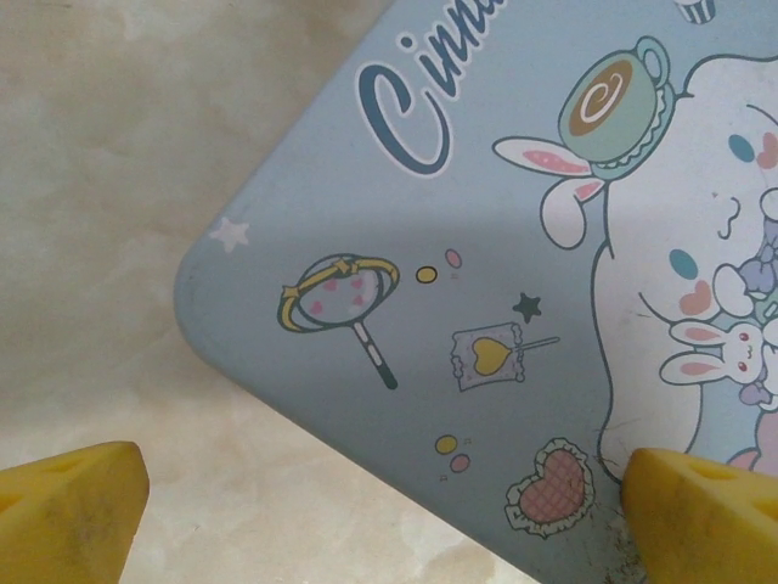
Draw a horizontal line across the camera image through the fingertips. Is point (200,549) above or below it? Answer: below
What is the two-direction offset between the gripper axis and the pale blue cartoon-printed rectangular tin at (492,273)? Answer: right 0.020 m; up 0.036 m
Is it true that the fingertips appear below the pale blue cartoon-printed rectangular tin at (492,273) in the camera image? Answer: yes
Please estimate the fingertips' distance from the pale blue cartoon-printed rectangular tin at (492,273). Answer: 0.044 m
